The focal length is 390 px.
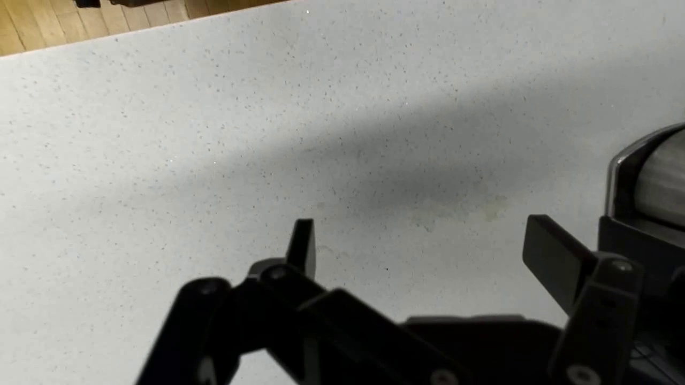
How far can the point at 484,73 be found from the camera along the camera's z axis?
0.467 metres

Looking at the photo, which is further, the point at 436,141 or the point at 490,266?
the point at 490,266

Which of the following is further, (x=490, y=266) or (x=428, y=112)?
(x=490, y=266)

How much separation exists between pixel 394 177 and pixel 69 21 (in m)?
1.126

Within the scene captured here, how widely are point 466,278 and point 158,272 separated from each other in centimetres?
41.6

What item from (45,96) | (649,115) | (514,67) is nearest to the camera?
(45,96)

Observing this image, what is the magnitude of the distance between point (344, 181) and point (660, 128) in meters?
0.443

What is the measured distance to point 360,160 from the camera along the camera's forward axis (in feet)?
1.565

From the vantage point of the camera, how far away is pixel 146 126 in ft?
1.384

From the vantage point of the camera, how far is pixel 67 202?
1.425 ft

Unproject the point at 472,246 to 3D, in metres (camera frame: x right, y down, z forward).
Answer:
(0.178, 0.083, 0.549)

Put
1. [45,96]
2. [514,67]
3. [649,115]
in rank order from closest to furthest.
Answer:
[45,96], [514,67], [649,115]

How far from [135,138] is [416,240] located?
363 millimetres

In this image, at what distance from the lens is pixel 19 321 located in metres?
0.472

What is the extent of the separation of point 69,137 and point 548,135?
56.5 centimetres

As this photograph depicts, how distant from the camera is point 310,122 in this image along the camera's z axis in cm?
45.1

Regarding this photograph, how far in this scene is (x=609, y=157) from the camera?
539mm

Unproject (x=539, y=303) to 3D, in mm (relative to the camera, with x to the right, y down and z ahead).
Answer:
(302, 180, 609)

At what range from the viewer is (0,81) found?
0.384 m

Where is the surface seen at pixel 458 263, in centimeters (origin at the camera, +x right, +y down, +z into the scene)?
(16.0, 10.8, 55.5)

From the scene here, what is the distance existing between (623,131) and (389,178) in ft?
1.079

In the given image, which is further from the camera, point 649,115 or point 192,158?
point 649,115

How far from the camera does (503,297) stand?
59.2 cm
